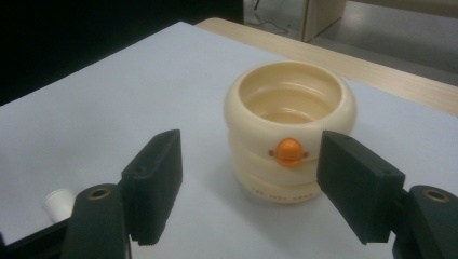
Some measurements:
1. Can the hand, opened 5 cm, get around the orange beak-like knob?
Yes
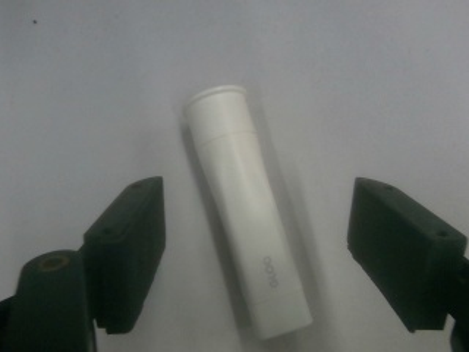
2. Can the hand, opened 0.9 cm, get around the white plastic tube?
No
